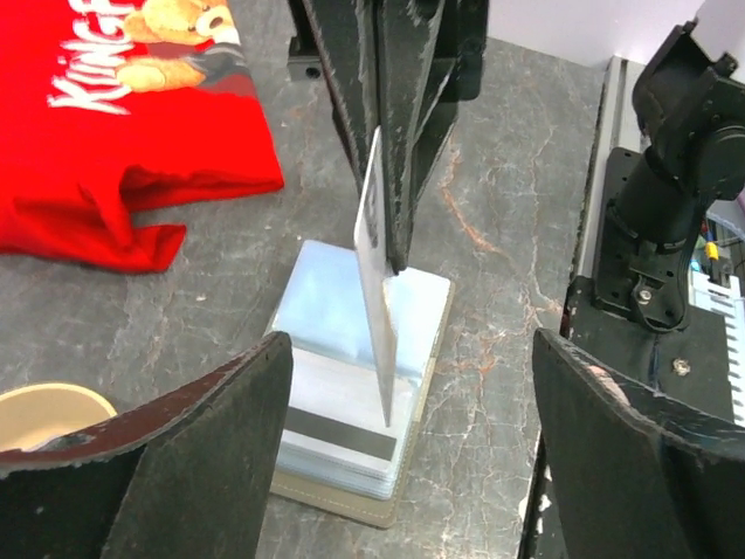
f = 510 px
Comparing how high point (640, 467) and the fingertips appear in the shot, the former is lower.
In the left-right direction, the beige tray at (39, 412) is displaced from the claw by 18cm left.
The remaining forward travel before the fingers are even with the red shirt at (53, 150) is 23cm.
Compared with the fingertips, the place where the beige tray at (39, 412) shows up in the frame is lower.
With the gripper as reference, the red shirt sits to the left.
